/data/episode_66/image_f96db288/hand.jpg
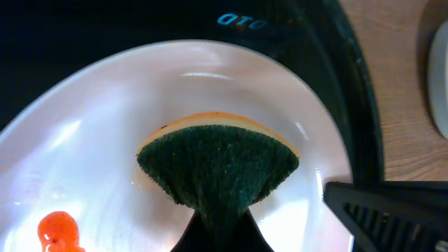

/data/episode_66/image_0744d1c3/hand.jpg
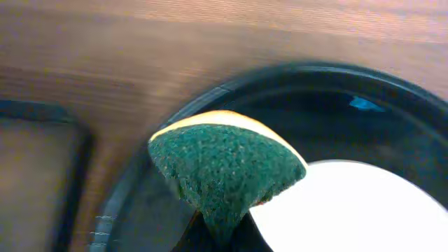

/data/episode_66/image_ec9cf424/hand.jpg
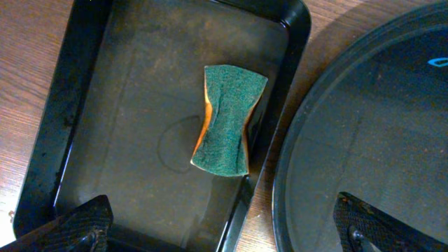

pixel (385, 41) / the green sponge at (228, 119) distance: 164 millimeters.
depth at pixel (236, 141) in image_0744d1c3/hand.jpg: 77 millimeters.
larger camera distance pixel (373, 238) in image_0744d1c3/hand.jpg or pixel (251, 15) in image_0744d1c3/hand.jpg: Pixel (251, 15) in image_0744d1c3/hand.jpg.
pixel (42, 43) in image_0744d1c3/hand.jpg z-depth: 235 millimeters.
